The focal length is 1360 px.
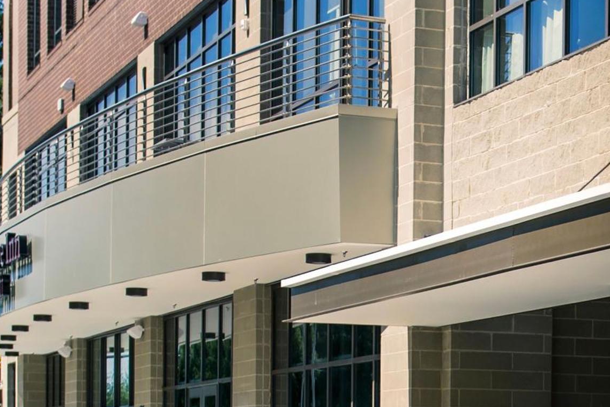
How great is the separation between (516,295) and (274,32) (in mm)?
9098

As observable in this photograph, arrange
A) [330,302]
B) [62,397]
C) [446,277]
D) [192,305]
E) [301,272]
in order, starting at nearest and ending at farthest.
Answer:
[446,277], [330,302], [301,272], [192,305], [62,397]

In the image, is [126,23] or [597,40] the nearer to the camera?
[597,40]

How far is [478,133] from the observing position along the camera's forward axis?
1636cm

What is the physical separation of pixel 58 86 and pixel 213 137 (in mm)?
15776

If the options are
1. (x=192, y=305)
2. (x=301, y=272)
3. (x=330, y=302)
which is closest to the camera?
(x=330, y=302)

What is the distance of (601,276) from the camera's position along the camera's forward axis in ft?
43.5

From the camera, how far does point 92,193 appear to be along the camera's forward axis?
2281 centimetres

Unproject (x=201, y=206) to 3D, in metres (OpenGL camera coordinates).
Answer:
(-1.48, -0.04, -19.49)

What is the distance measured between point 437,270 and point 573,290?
1628 mm

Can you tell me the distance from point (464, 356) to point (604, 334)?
7.63 feet

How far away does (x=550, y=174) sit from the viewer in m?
14.9

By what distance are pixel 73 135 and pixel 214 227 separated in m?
12.3

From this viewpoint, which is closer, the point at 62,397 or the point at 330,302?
the point at 330,302

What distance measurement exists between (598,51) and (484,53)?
9.07 feet

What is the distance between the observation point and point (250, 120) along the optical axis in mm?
21448

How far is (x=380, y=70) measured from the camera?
17950mm

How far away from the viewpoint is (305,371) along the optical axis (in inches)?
839

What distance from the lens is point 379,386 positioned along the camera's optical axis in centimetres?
1856

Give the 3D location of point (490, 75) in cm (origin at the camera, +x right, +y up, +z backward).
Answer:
(224, 154, -1657)

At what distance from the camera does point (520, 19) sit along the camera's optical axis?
16.0 m

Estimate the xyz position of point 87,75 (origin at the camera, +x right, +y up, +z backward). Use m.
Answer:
(-5.16, 3.01, -32.08)

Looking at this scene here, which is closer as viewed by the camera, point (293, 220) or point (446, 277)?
point (446, 277)
